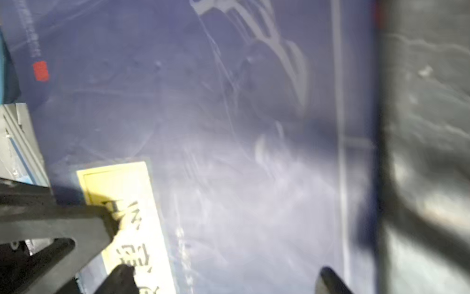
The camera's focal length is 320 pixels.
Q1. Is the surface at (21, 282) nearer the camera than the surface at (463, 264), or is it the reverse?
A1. the surface at (463, 264)

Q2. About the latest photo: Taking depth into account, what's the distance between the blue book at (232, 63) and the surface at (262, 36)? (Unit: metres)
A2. 0.014 meters

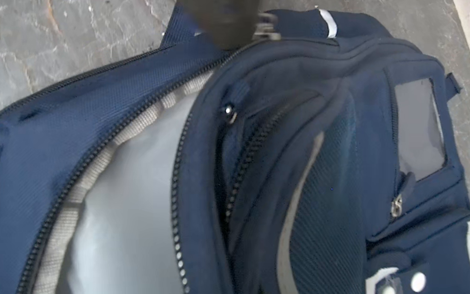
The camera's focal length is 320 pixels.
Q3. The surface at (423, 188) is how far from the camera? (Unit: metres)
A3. 0.290 meters

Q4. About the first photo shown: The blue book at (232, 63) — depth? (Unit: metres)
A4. 0.104 meters

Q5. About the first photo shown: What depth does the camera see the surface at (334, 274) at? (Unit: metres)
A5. 0.091 meters

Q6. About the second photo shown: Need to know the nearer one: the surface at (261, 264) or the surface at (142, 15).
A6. the surface at (261, 264)

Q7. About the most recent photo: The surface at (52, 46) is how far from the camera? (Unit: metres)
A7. 0.227 meters

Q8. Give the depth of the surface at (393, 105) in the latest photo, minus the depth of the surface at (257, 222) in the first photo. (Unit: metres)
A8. 0.142 meters

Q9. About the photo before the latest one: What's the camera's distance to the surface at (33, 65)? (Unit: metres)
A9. 0.117 meters

